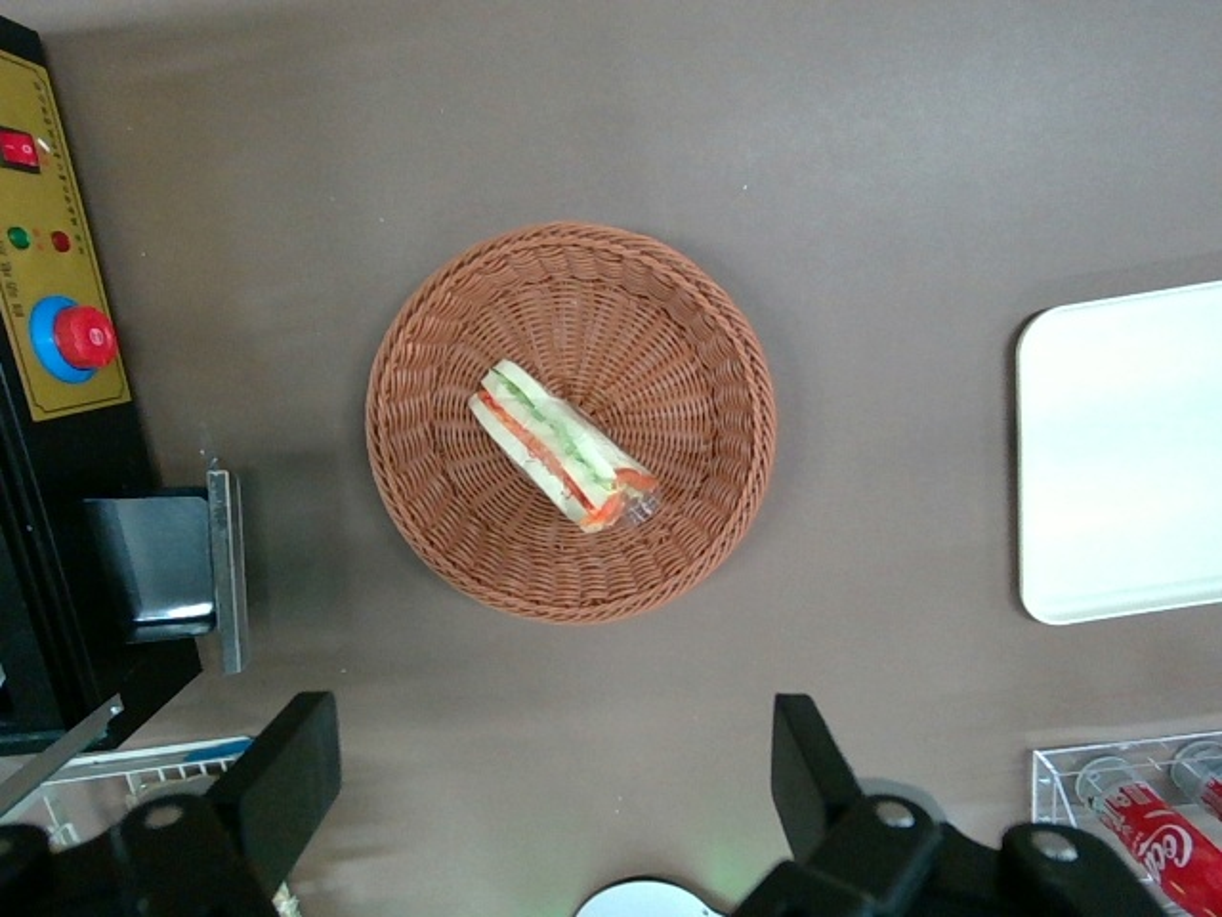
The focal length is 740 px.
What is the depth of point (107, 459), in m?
0.537
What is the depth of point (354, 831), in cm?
69.2
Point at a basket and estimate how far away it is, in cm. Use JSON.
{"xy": [695, 342], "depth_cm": 54.7}
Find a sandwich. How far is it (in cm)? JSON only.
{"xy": [562, 451], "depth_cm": 48.8}
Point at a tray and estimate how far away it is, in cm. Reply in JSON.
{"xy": [1127, 447], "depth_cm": 58.3}
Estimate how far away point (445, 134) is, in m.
0.528
